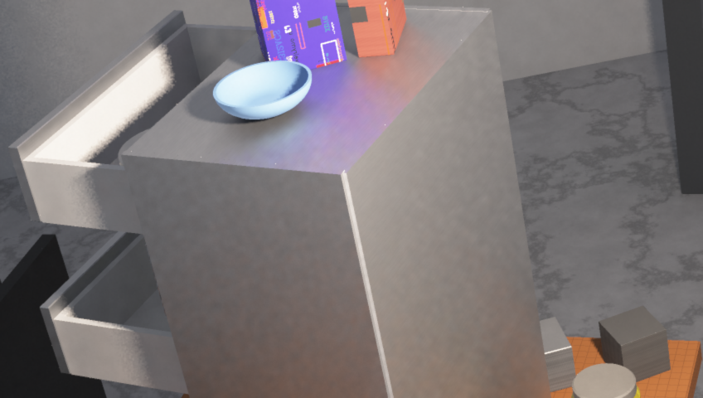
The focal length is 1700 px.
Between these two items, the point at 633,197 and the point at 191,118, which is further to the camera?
the point at 633,197

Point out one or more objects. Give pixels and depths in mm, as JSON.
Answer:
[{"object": "cube", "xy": [636, 342], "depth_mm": 1959}]

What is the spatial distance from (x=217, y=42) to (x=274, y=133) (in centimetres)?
34.8

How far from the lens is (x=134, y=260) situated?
1.913 metres

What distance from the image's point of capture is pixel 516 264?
6.093ft

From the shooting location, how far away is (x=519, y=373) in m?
1.890

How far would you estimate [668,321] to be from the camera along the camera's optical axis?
3.352 meters

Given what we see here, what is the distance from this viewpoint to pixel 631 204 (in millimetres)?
3756

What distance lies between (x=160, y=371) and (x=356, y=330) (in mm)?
279

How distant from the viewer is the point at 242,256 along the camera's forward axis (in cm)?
160.6

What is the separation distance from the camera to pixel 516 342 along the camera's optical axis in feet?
6.149

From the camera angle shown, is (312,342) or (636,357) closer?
(312,342)

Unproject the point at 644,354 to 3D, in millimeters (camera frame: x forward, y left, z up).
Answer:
(1970, -340, -180)

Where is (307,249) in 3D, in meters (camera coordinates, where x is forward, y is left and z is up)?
(1.561, 0.040, -0.046)

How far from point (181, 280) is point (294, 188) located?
19.6 centimetres

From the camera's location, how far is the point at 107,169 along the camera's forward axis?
1.648 m

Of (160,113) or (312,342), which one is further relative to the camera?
(160,113)

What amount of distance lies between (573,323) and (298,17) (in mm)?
1855
